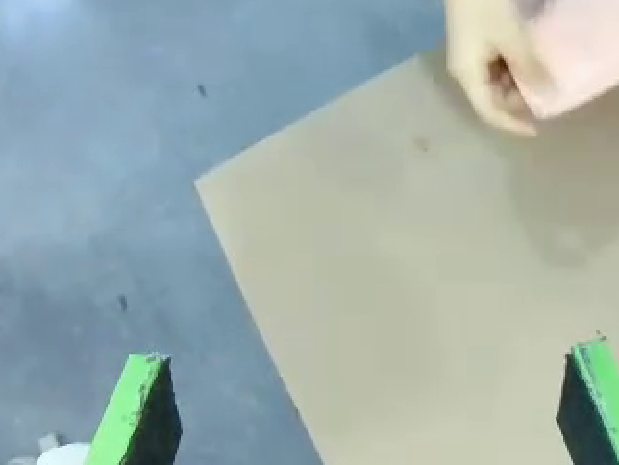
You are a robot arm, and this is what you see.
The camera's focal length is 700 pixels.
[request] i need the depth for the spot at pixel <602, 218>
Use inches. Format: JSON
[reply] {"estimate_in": 27.6}
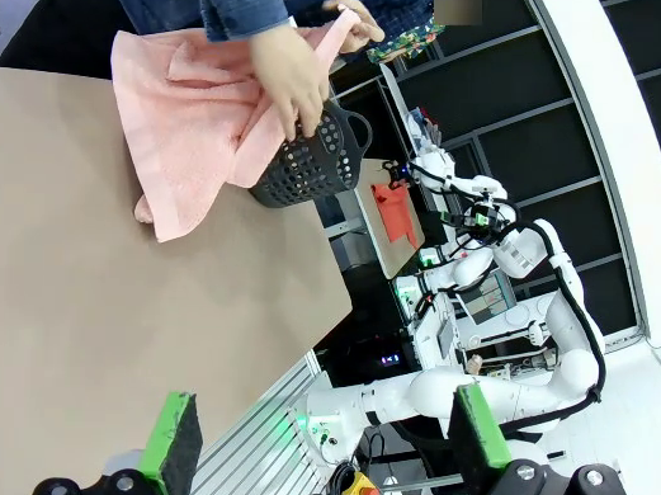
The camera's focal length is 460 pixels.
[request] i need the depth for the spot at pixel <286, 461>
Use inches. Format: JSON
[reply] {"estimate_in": 39.0}
